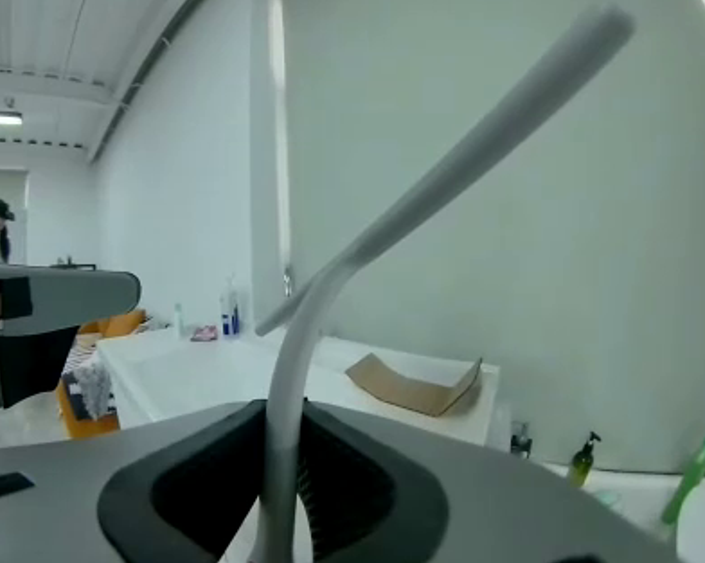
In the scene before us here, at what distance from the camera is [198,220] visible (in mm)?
1154

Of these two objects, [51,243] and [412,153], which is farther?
[51,243]

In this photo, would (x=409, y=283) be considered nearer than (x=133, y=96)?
Yes

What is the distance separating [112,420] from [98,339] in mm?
1312

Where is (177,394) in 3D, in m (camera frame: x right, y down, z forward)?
(-0.437, 0.308, 0.584)

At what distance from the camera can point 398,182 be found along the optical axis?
84.7cm

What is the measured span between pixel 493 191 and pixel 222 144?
3.484ft

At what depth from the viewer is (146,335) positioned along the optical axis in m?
0.814

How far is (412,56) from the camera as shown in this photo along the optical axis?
2.461ft

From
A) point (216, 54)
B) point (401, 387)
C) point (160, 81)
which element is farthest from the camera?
point (160, 81)

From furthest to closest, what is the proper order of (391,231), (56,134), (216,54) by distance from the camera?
(56,134) > (216,54) > (391,231)

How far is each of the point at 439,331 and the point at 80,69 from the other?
3.513 m

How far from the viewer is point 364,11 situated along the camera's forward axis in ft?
2.595

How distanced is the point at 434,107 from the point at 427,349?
741mm

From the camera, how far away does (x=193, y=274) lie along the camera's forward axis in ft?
4.011

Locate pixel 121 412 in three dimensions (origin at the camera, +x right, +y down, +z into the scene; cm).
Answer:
(-73.3, 46.6, 65.2)

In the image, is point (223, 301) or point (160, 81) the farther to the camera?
point (160, 81)

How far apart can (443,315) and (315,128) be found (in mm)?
824

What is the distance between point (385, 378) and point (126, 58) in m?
3.156

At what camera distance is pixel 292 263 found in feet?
3.631

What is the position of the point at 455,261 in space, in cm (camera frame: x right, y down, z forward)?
(29.8, -5.4, 78.8)

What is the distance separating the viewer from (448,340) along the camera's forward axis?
0.819 meters

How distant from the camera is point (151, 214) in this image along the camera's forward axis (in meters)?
1.509
